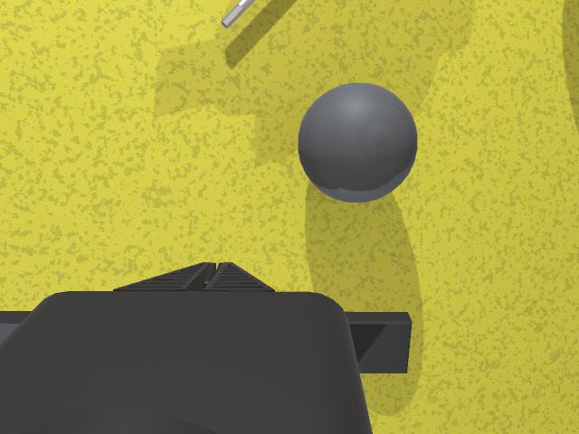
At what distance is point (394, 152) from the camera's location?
0.18 m

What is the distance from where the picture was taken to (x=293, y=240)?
21.6cm

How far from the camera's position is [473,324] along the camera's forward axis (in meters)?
0.24

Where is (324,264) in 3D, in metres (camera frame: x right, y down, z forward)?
(0.016, 0.021, 0.220)

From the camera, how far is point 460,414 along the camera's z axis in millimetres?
239

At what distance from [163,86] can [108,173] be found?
0.137 ft

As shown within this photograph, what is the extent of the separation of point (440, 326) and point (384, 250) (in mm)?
47

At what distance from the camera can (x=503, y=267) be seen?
0.24 m

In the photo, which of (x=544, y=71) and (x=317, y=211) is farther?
(x=544, y=71)

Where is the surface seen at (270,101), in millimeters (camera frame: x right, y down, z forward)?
(-8, -49, 211)

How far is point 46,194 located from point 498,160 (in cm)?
20.1

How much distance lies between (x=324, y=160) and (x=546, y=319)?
0.15 meters

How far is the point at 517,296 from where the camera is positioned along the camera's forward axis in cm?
24.3

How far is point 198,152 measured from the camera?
206 millimetres

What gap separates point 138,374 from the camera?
0.303 feet

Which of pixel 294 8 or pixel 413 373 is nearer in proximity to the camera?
pixel 294 8

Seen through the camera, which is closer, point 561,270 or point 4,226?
point 4,226
